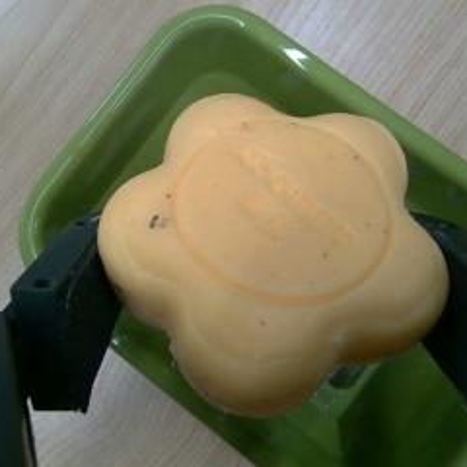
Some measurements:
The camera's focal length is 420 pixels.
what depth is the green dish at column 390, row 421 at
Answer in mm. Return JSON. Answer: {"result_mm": 113}
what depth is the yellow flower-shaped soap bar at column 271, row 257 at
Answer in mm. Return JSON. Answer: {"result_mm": 62}
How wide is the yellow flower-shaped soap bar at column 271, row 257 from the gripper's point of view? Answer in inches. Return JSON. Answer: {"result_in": 2.0}
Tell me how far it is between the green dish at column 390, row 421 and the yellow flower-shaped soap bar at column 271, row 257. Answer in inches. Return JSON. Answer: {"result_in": 3.1}
